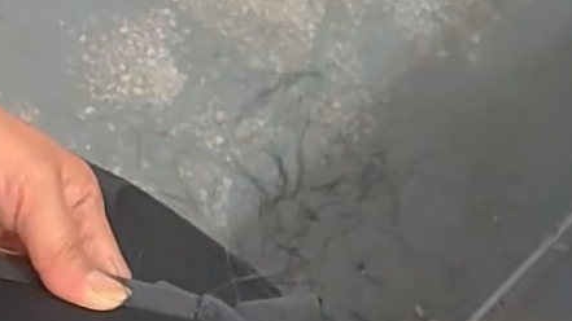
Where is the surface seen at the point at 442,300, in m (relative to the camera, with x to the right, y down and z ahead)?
(0.236, 0.216, 1.192)

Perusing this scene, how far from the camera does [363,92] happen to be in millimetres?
1275

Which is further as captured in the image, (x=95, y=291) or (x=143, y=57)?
(x=143, y=57)

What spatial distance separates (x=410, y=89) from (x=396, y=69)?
4.2 centimetres

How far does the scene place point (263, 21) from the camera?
4.255ft

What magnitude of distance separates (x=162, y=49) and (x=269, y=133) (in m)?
0.226

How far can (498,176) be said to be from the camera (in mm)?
1273

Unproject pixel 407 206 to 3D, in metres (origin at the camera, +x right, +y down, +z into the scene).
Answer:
(0.185, 0.073, 1.215)

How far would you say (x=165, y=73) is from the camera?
1230 mm

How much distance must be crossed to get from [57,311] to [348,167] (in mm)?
988

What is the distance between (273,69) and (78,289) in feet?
3.412

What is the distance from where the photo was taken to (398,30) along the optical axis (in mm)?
1317

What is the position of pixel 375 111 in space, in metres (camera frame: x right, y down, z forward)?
(0.141, -0.077, 1.270)

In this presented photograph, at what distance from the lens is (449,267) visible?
1.208 m

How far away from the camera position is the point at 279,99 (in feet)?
4.096

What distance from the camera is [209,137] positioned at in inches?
47.34

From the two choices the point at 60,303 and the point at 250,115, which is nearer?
the point at 60,303

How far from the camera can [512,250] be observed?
1.214 meters

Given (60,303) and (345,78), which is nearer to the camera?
(60,303)

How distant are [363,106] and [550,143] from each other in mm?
303

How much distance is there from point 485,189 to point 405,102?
188 millimetres
